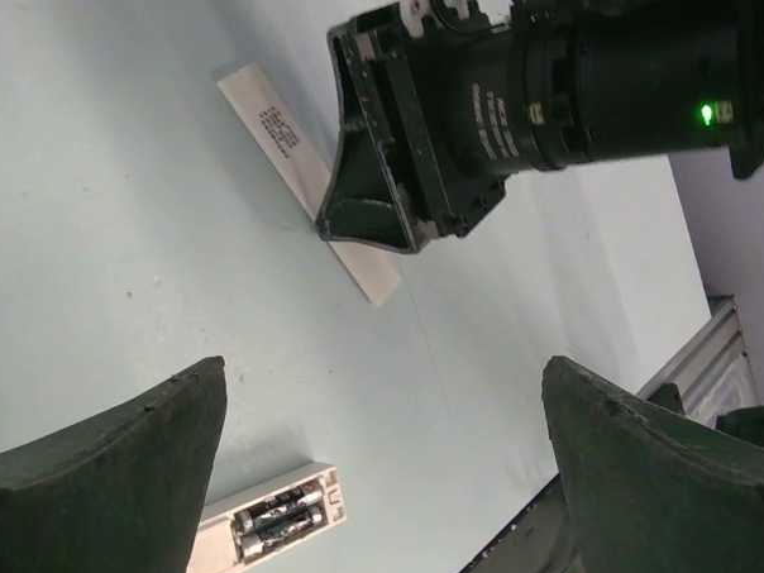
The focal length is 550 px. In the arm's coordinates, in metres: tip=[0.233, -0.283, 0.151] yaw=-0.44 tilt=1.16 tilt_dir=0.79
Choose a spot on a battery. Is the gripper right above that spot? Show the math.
Battery: pixel (302, 496)
Spot straight below the gripper: (202, 384)
Error right in the picture ≈ 0.046 m
Error up in the picture ≈ -0.053 m
Picture right, in the arm's axes = (cos(yaw), sin(yaw)) = (cos(-0.44), sin(-0.44)) = (0.905, -0.426)
Picture up, in the arm's axes = (-sin(yaw), cos(yaw)) = (0.426, 0.905)
Move = error right * picture right + error up * picture up = 0.046 * (0.905, -0.426) + (-0.053) * (0.426, 0.905) = (0.019, -0.068) m
New position = tip + move = (0.233, -0.283) + (0.019, -0.068) = (0.252, -0.351) m
Distance to move = sqrt(0.019^2 + (-0.068)^2) = 0.071 m
Lined up (within 0.02 m)? 0.071 >= 0.02, so no
